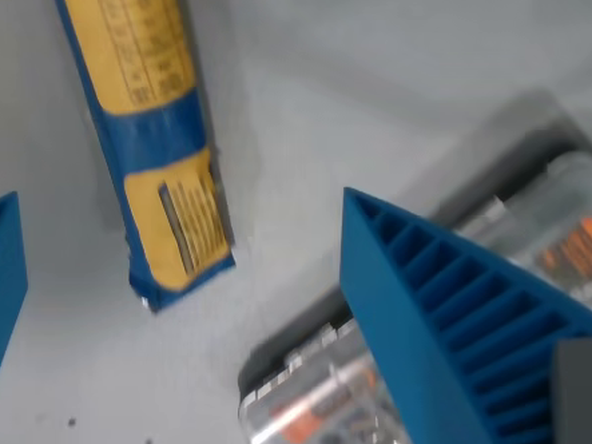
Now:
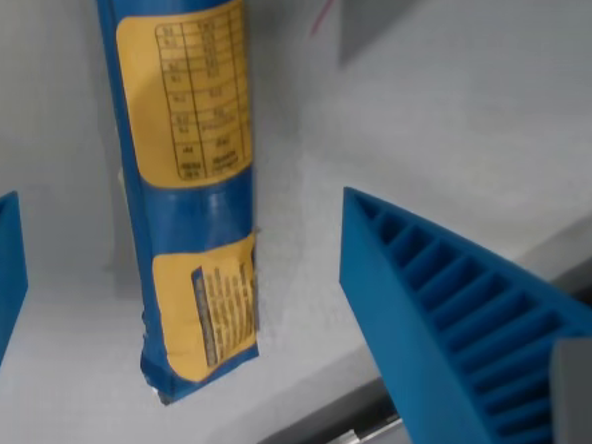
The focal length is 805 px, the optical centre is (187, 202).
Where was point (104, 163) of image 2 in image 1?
[75, 107]
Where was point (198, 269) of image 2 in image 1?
[163, 184]
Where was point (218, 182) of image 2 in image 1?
[167, 103]
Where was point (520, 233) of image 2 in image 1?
[452, 125]
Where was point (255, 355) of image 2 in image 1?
[232, 264]
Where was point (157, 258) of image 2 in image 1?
[126, 179]
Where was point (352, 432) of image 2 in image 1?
[328, 325]
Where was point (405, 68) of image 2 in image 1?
out of view
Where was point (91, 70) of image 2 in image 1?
[51, 24]
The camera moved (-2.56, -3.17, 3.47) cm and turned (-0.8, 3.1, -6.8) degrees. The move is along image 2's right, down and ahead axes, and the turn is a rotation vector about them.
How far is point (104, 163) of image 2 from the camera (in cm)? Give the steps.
In image 1: (75, 107)
Lens distortion: small
Without the rotation = (75, 107) rotated by (0.8, -3.1, 6.8) degrees = (43, 79)
Parallax in y = 79 - 163 = -84 px
Pixels from centre = 79 - 202 = -123 px
Depth = (focal length · move down - pixels from centre · move ahead) / parallax = (805 · (-3.17) - (-123) · 3.47) / (-84) = (-2551.85 - (-426.81)) / (-84) = -2125.04 / (-84) = 25.3 cm
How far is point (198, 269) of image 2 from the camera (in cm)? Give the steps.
In image 1: (163, 184)
Lens distortion: small
Without the rotation = (163, 184) rotated by (0.8, -3.1, 6.8) degrees = (122, 167)
Parallax in y = 167 - 269 = -102 px
Pixels from centre = 167 - 202 = -35 px
Depth = (focal length · move down - pixels from centre · move ahead) / parallax = (805 · (-3.17) - (-35) · 3.47) / (-102) = (-2551.85 - (-121.45)) / (-102) = -2430.4 / (-102) = 23.8 cm
